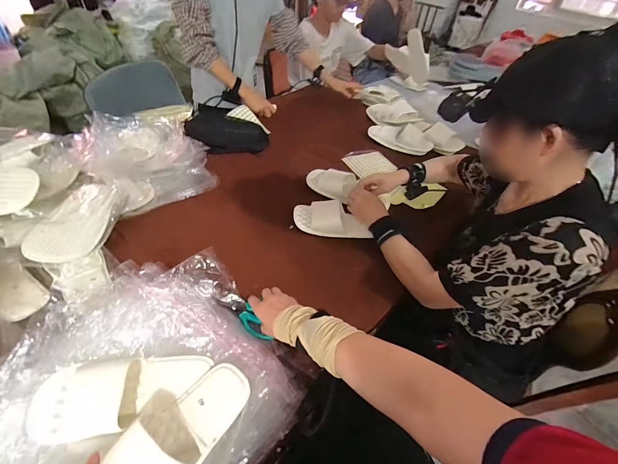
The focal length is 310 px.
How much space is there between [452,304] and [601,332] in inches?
17.52

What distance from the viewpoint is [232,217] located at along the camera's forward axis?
31.18 inches

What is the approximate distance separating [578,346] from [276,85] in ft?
6.344

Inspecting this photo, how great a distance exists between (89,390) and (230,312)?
0.237 meters

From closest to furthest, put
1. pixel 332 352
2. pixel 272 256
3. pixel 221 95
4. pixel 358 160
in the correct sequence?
pixel 332 352
pixel 272 256
pixel 358 160
pixel 221 95

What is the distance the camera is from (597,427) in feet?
4.169

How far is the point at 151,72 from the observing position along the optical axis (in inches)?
59.29

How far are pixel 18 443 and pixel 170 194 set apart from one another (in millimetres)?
588

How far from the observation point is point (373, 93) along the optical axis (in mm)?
1415

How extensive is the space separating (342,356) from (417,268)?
1.116ft

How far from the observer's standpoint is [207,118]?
3.748 ft

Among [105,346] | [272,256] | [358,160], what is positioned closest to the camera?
[105,346]

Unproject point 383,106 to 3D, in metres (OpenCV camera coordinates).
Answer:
(0.309, -0.523, 1.269)

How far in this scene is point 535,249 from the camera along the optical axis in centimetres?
51.3

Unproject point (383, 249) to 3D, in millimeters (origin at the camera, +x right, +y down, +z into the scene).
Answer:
(179, 42, 728)

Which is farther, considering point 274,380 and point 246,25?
point 246,25

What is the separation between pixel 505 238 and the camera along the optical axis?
556 millimetres

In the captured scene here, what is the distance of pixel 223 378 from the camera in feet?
1.546

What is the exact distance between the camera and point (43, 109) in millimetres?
1610

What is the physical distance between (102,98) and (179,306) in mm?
1283

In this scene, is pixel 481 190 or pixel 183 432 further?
pixel 481 190

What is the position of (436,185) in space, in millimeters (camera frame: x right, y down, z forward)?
(386, -142, 923)
